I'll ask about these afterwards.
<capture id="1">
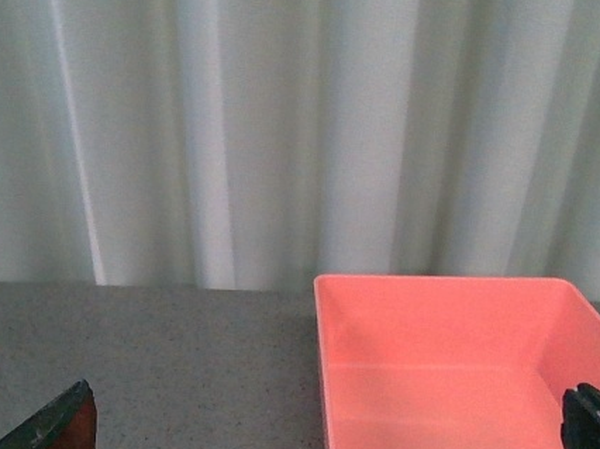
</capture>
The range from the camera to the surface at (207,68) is 58.3 cm.
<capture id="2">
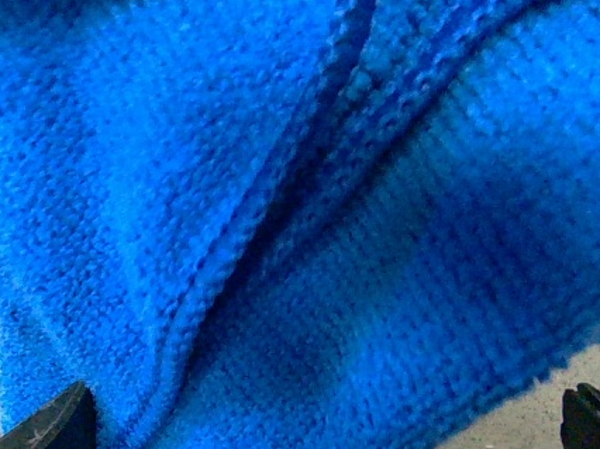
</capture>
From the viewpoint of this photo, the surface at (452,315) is 6.8 cm away.
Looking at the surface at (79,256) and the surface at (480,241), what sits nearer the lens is the surface at (480,241).
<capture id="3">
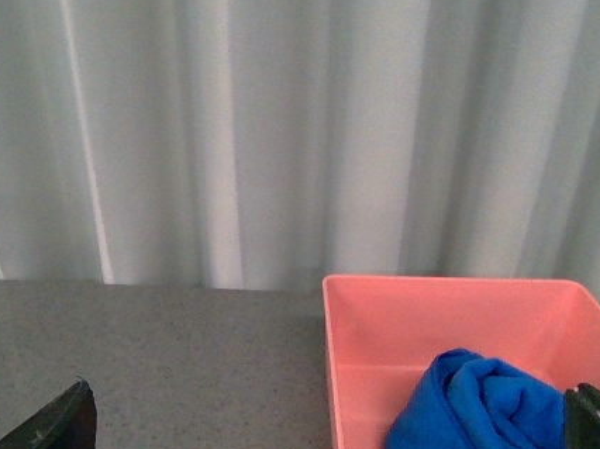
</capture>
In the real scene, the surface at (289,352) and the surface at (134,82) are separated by 33.5 cm, point to point.
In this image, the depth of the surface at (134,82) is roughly 61.3 cm.
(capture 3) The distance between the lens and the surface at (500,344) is 56.3 cm.
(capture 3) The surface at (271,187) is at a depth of 65.6 cm.
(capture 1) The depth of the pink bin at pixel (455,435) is 48.1 cm.
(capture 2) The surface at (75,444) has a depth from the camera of 8.4 cm.
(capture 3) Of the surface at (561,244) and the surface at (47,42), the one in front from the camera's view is the surface at (47,42).
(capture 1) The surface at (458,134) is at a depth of 64.5 cm.
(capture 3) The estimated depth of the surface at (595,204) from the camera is 66.1 cm.
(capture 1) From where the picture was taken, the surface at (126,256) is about 70.2 cm away.
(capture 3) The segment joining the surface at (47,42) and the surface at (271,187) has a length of 28.4 cm.
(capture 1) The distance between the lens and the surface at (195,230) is 68.8 cm.
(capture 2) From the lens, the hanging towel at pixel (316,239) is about 7.3 cm away.
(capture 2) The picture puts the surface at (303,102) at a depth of 6.7 cm.
